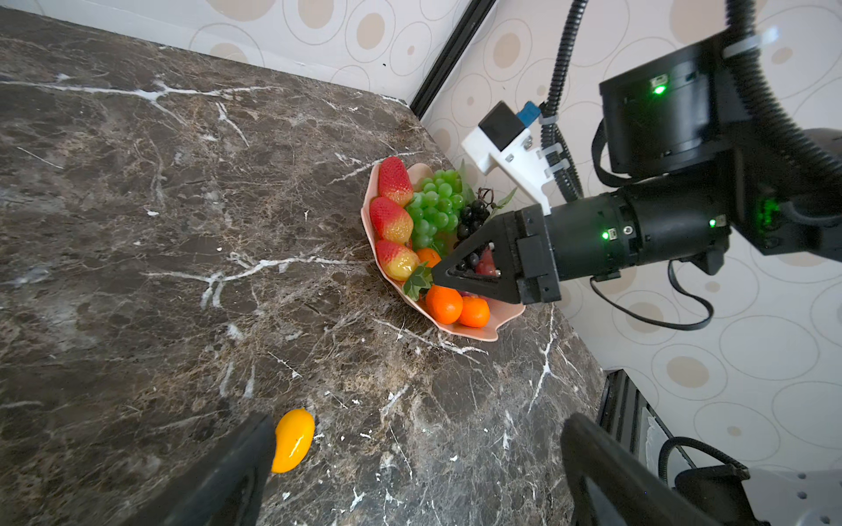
Query: How much is the width of the targeted fruit seen at [399, 260] (cm)? Leave out the unit.
Result: 3
Query: Which is more close to camera, the yellow oval fruit seen at [296, 426] or the strawberry seen at [390, 218]?
Result: yellow oval fruit
Query: How far would I have to move to get from the targeted fruit seen at [399, 260] to the strawberry seen at [390, 218] in a straight line (cm)? Leave out the unit.
Result: 6
